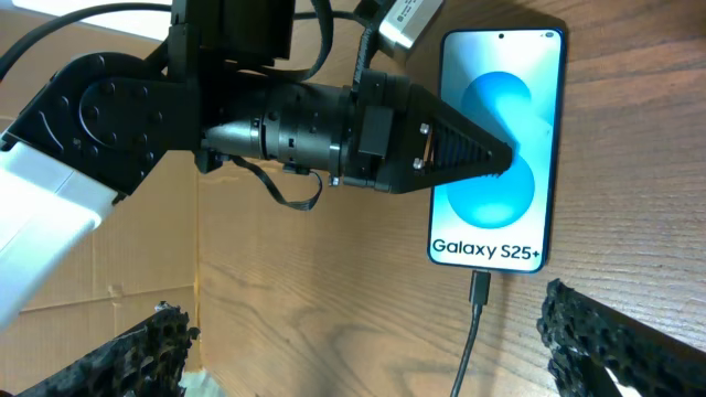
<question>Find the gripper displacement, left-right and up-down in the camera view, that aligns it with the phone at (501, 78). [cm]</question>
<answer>10 cm right and 4 cm up</answer>
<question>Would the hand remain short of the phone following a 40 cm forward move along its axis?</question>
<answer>no</answer>
